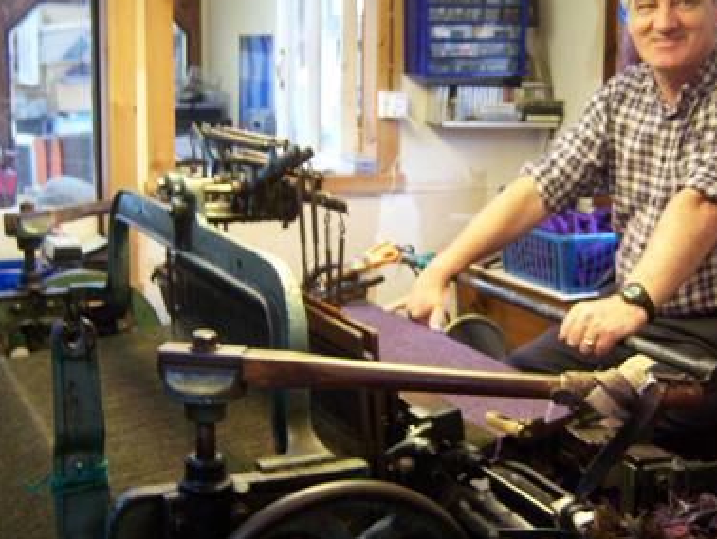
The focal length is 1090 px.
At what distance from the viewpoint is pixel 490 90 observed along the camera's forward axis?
14.8ft

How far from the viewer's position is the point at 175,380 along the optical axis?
4.52 ft

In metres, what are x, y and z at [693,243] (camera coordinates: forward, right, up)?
(2.32, 0.72, 0.06)

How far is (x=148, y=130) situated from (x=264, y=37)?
7.22 feet

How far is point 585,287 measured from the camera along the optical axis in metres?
3.72

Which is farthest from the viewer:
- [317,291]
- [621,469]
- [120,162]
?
[120,162]

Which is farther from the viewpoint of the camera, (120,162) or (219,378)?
(120,162)

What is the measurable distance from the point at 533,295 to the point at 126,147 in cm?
162

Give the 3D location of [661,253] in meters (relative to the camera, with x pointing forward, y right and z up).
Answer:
(2.28, 0.64, 0.03)

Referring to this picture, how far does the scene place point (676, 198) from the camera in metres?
2.41

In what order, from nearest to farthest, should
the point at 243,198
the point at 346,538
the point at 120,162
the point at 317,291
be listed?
the point at 346,538 → the point at 243,198 → the point at 317,291 → the point at 120,162

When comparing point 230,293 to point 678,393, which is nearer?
point 678,393

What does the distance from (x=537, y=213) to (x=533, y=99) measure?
1622mm

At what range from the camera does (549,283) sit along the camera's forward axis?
3770 mm

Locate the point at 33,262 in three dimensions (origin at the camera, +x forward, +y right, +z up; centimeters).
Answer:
(287, -84, 2)

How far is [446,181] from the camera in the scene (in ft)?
15.4

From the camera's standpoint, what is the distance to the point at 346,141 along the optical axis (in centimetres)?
469

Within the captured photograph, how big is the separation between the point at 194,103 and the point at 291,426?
5.41 metres

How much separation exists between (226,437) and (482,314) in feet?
7.97

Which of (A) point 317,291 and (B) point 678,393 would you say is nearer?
(B) point 678,393

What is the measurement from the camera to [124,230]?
2696mm

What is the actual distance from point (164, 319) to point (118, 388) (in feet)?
6.50

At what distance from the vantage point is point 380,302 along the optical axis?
4.61m
